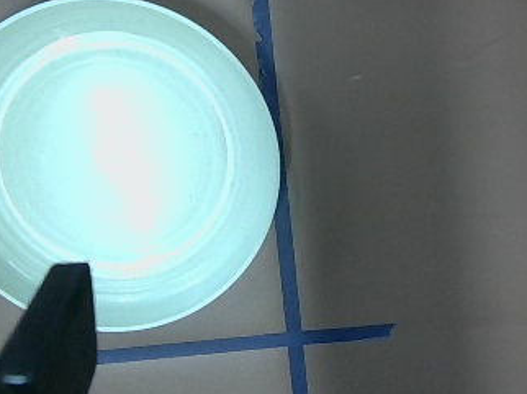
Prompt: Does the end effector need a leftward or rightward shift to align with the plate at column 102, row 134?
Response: Left

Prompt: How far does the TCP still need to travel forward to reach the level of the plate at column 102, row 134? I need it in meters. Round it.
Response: About 0.28 metres

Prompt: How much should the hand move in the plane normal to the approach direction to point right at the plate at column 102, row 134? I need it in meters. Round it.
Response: 0.11 metres left, then 0.04 metres down

